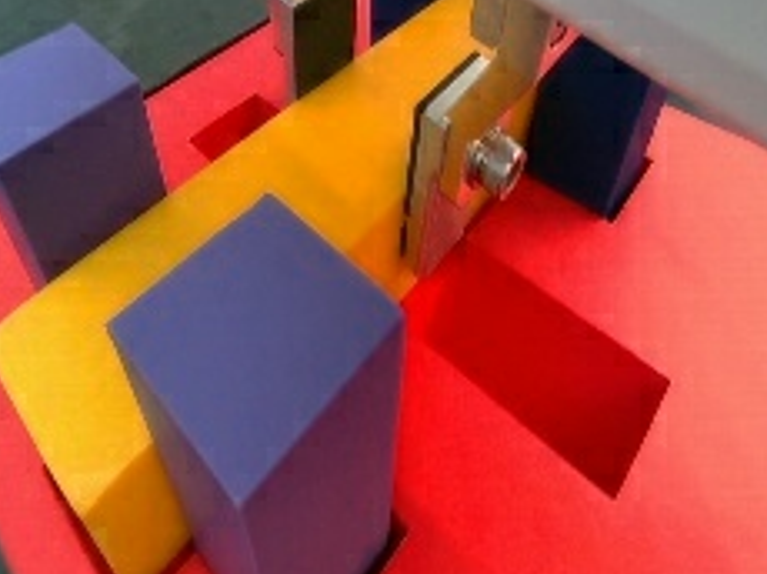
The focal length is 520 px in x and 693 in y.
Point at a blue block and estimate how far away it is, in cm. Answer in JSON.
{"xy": [265, 368], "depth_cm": 6.9}
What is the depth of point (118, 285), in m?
0.108
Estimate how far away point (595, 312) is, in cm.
14.4
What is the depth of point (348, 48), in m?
0.147
